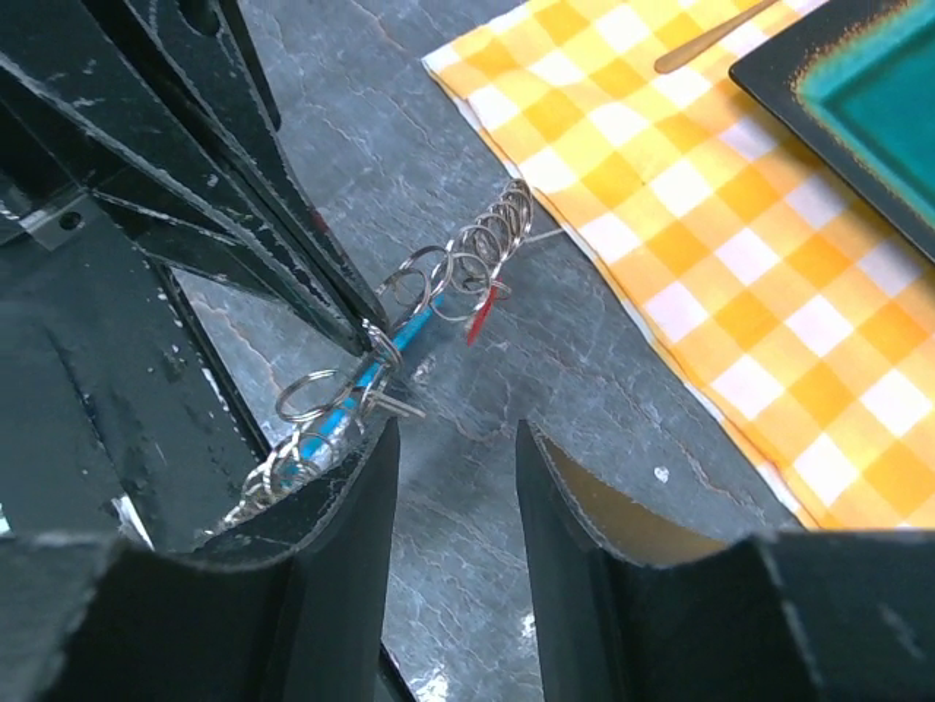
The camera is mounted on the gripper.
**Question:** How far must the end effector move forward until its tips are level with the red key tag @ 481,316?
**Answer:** approx. 4.9in

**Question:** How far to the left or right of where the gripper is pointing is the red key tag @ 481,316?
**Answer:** right by 0.4in

